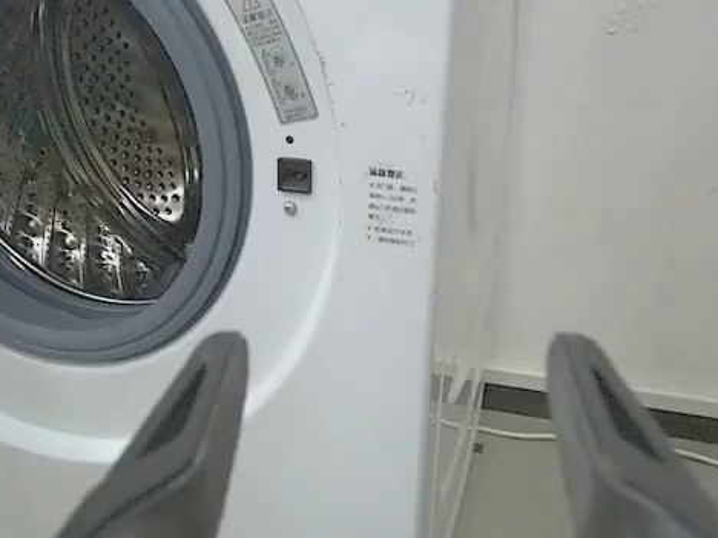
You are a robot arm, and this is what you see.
What's the depth of the point at (548, 98) in this frame, in cm? Roughly is fine. -> 91
What's the depth of the point at (662, 475) in this frame, in cm? Roughly is fine. -> 8
What's the depth of the point at (281, 322) in this frame, in cm? Roughly is fine. -> 52
